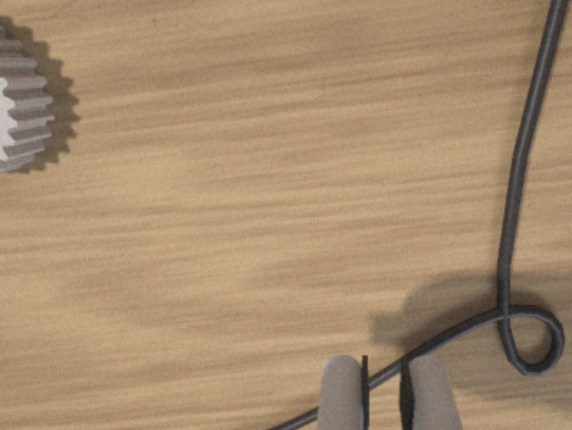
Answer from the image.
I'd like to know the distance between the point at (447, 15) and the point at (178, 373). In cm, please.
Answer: 18.8 centimeters.
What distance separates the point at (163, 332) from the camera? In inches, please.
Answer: 7.9 inches.
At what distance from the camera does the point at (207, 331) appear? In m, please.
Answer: 0.197 meters.
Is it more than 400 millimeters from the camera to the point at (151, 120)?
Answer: No.
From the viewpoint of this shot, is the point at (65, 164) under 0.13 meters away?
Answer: No.
